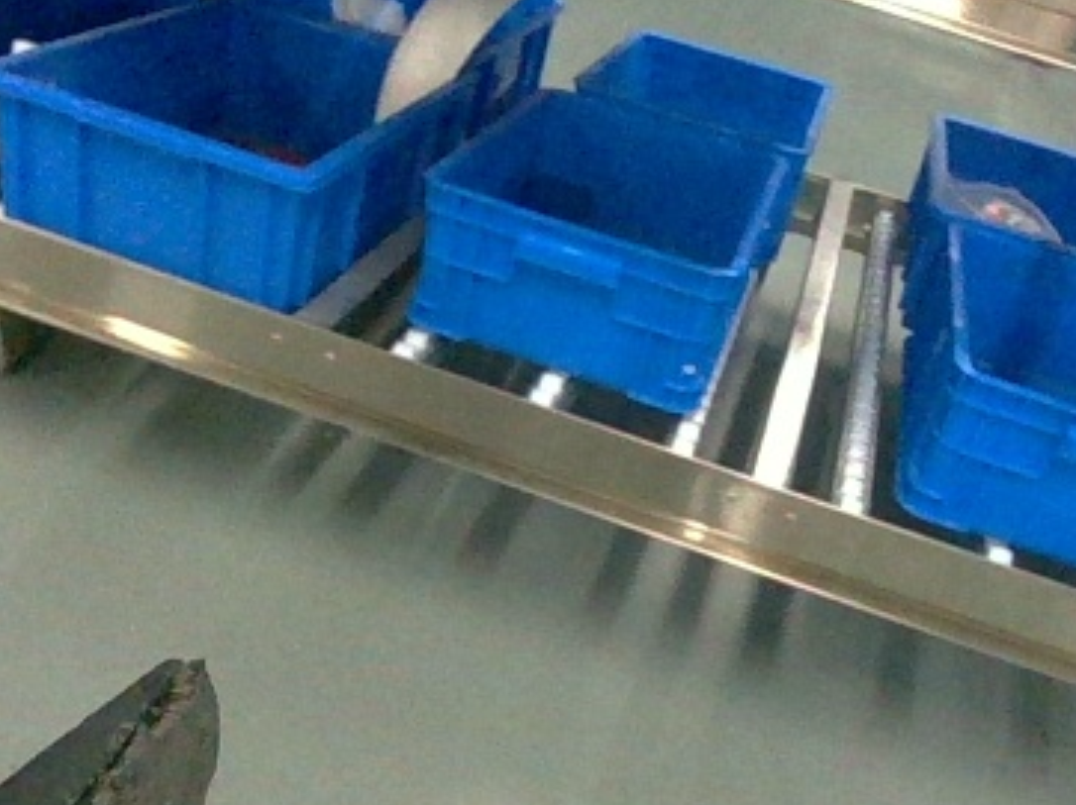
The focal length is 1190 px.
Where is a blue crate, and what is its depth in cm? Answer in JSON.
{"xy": [590, 251], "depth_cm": 114.3}
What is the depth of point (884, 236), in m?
1.777
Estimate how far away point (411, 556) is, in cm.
146.7
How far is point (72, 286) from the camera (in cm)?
121.2
